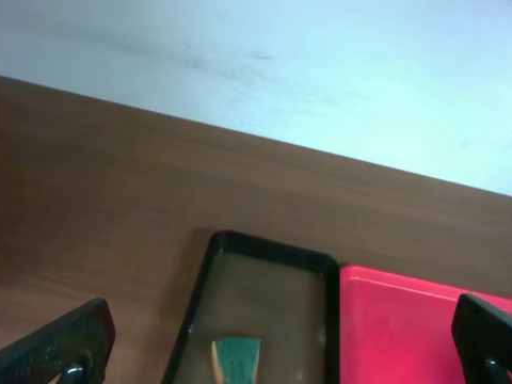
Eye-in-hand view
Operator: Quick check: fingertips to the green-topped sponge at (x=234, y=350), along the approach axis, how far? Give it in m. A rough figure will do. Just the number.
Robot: 0.20
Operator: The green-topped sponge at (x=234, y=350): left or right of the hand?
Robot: left
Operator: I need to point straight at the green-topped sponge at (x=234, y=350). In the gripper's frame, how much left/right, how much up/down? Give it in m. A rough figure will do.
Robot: 0.06 to the left, 0.26 down
